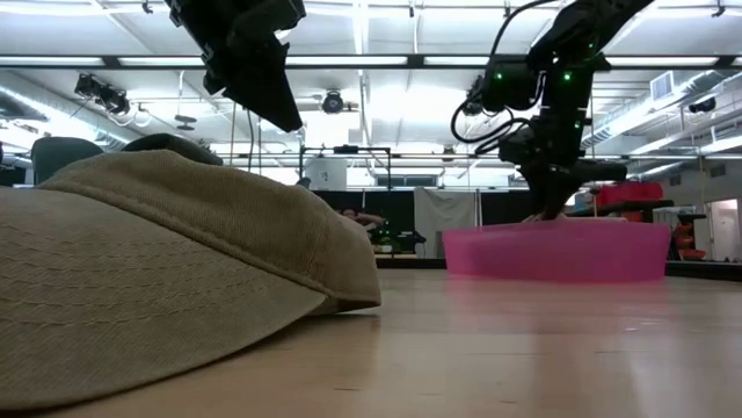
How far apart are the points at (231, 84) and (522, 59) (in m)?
0.379
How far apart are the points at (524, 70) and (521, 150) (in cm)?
11.3
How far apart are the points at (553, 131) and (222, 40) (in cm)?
39.6
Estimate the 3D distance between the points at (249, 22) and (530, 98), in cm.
38.6
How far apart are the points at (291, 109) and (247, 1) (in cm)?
9.9
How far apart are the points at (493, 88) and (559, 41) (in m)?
0.093
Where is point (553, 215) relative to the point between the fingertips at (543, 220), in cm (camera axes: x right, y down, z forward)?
0.7, -0.7, -1.7
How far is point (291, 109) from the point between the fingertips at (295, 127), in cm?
2.6
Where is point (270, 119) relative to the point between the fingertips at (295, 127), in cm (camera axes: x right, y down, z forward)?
-2.5, -0.8, -0.2
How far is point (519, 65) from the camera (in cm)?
50.2
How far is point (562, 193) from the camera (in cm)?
51.5
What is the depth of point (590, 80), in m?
0.472
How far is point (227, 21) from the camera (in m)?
0.275
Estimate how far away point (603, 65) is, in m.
0.457
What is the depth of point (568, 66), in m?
0.468
